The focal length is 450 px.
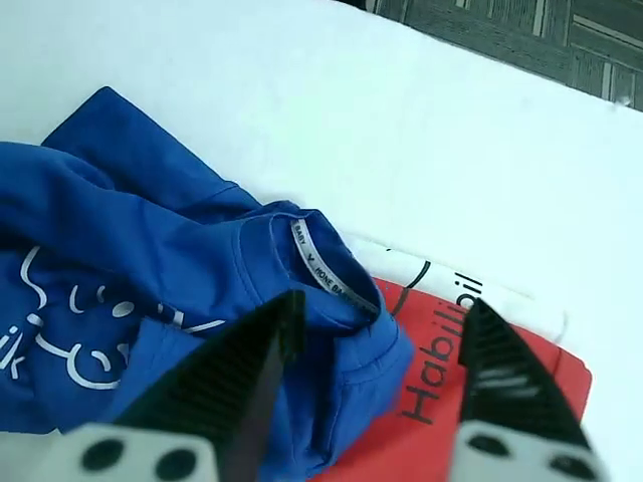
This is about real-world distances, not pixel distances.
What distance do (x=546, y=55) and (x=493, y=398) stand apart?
1385mm

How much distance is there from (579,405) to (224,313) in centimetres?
19.8

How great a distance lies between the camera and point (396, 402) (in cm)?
23.4

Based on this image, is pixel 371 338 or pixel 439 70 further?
pixel 439 70

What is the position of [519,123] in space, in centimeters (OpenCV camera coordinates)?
(13.5, -8.5, 32.7)

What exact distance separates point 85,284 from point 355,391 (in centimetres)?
14.9

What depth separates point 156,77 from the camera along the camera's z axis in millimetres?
284

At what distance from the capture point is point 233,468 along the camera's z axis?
0.266ft

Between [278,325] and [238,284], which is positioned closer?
[278,325]

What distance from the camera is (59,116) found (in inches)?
10.56

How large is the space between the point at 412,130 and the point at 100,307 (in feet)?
0.720

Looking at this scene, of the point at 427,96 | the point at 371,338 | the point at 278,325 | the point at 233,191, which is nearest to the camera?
the point at 278,325

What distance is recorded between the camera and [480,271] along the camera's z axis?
30.0 centimetres

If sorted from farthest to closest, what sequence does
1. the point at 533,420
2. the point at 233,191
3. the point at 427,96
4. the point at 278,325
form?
the point at 427,96 > the point at 233,191 > the point at 278,325 > the point at 533,420

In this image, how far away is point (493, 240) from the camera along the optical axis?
0.307m

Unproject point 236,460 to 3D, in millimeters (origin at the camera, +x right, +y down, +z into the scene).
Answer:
(-17, 40, 84)

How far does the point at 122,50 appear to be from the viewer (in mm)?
283

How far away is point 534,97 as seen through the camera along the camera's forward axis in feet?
1.093

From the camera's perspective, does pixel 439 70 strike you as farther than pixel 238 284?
Yes

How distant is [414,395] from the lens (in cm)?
23.6

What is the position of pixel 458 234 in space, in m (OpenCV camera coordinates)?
(0.085, -0.005, 0.303)

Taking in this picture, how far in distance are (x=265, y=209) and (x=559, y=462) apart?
216 mm

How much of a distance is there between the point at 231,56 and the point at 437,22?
41.80 inches
